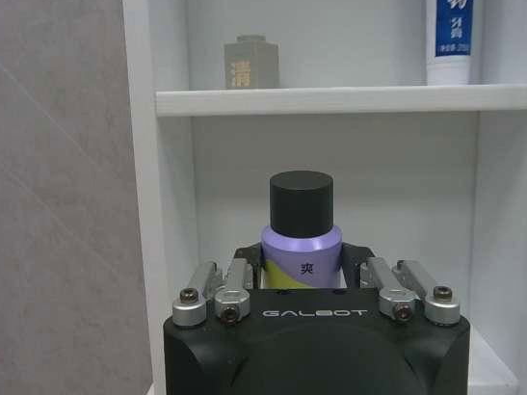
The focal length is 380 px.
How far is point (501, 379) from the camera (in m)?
0.284
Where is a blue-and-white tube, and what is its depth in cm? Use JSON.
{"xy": [453, 5], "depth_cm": 28.9}
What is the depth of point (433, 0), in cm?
29.5
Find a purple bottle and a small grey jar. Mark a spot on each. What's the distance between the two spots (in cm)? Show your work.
Purple bottle: pixel (303, 255), depth ≈ 18.3 cm
Small grey jar: pixel (251, 62), depth ≈ 29.0 cm
Gap across the image ≈ 12.9 cm
Depth gap = 29.0 − 18.3 = 10.7 cm
Straight-line distance = √(gap across the image² + depth gap²) = √(12.9² + 10.7²) = 16.8 cm
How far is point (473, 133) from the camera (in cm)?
34.9
